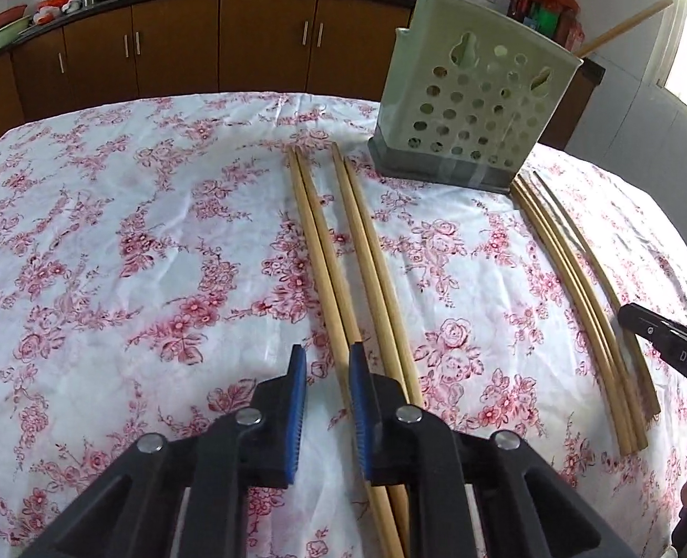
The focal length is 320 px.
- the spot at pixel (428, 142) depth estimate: 20.9 cm.
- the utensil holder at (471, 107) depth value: 18.5 cm.
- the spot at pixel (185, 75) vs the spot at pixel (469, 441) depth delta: 94.8 cm.
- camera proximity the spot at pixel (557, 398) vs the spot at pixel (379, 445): The spot at pixel (379, 445).
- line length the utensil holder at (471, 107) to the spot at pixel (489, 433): 19.6 cm.
